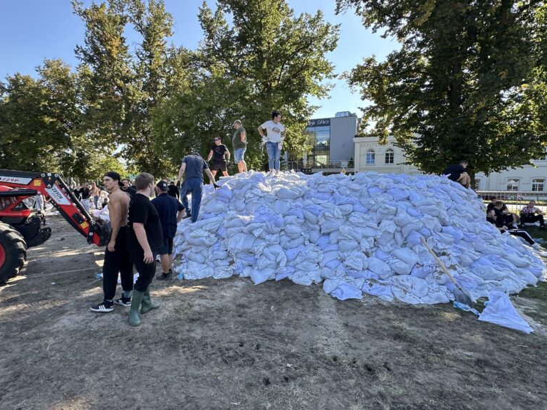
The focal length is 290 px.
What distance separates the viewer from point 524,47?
10489 millimetres

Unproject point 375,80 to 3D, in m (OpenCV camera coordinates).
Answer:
(5.10, -6.25, 14.66)

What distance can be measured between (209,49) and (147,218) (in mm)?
20525

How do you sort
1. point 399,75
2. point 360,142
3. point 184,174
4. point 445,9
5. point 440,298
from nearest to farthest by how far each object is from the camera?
point 440,298 < point 184,174 < point 445,9 < point 399,75 < point 360,142

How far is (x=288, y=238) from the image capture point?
5569mm

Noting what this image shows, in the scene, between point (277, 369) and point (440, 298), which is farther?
point (440, 298)

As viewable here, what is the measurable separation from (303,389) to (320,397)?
0.53 feet

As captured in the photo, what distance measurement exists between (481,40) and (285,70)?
11035mm

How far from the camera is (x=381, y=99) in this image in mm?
14842

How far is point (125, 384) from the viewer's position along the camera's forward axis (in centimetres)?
239

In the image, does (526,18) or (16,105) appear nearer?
(526,18)

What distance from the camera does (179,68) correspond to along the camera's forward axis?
2223 centimetres

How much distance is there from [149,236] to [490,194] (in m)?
20.5

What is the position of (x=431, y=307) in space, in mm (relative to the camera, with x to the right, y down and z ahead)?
(2234, 1450, 4174)

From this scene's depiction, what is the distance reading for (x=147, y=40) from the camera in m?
22.3

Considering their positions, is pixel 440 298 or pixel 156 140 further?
pixel 156 140

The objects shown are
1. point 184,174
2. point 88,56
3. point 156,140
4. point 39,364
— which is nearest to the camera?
point 39,364

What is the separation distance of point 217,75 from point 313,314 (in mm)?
16693

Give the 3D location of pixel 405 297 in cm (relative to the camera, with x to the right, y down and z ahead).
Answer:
(196, 138, 437)

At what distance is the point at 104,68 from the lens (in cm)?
2089

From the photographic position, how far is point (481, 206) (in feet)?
24.5

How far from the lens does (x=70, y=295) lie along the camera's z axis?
13.9 feet

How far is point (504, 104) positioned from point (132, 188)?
559 inches
